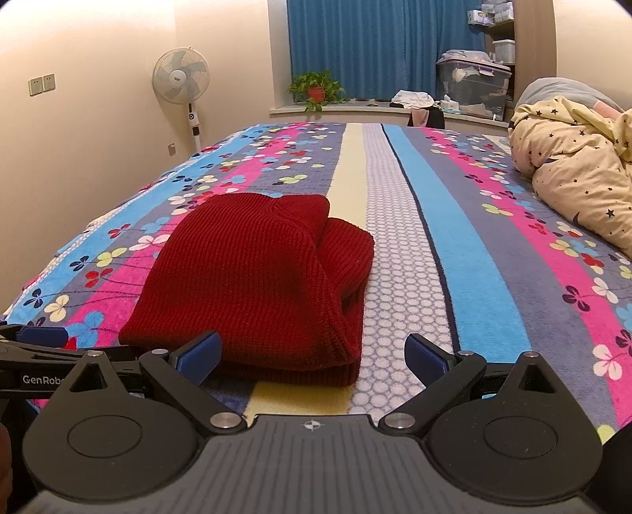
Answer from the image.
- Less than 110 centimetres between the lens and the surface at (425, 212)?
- Yes
